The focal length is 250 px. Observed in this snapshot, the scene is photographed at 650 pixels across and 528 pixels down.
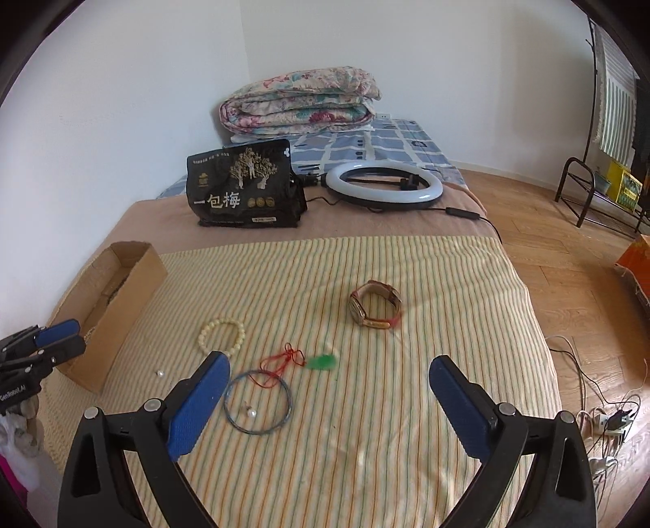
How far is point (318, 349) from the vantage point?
25.8 centimetres

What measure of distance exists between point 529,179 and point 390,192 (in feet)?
5.833

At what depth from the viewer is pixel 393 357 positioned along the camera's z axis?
9.53 inches

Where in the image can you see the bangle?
[258, 401]

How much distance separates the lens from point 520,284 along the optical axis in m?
0.286

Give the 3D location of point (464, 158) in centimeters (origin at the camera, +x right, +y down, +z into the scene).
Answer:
(94.7, -83.9, 136.1)

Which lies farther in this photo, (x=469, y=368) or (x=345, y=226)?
(x=345, y=226)

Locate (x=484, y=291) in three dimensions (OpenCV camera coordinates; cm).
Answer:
(20.8, 1.3, 28.1)

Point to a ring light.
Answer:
(384, 185)

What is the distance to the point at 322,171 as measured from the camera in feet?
2.059

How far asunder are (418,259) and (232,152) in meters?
0.355

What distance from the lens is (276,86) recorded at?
0.835 metres

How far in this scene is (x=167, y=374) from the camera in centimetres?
24.2

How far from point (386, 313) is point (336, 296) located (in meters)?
0.065

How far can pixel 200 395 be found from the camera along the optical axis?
0.079 m

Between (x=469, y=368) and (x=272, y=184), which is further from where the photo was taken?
(x=272, y=184)

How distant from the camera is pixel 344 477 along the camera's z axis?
16.4 cm

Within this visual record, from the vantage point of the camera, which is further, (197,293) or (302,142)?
(302,142)

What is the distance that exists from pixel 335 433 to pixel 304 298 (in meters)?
0.163
